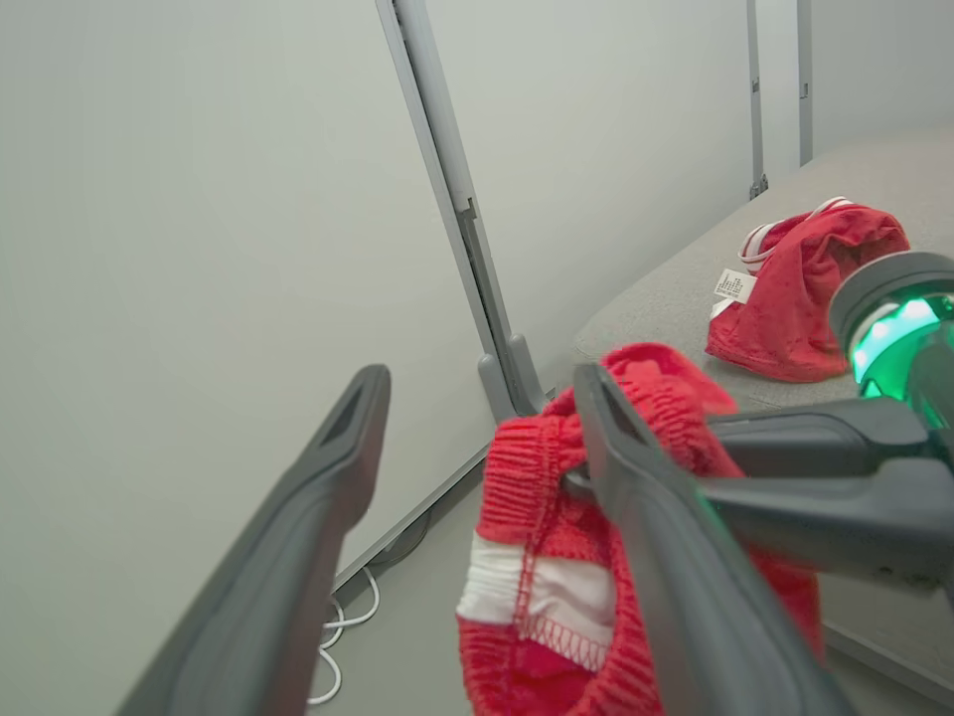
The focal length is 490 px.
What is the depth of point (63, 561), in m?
0.492
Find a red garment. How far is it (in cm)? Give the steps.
Location: (770, 334)
Edges: (770, 377), (846, 200)
Apparent span = sqrt((846 - 770)^2 + (377 - 200)^2) = 193 px
Real span: about 15.8 cm
Distance from the camera = focal length * real span / apparent span = 490 * 15.8 / 193 = 40.1 cm
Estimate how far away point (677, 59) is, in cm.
107.4
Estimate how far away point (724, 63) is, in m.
1.217
